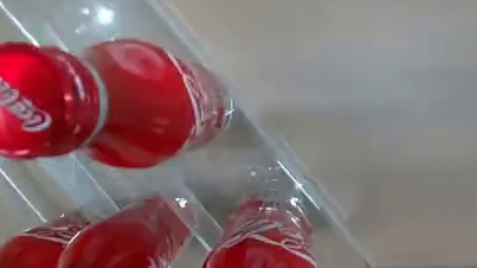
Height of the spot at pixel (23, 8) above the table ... 0 mm
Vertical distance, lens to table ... 434 mm
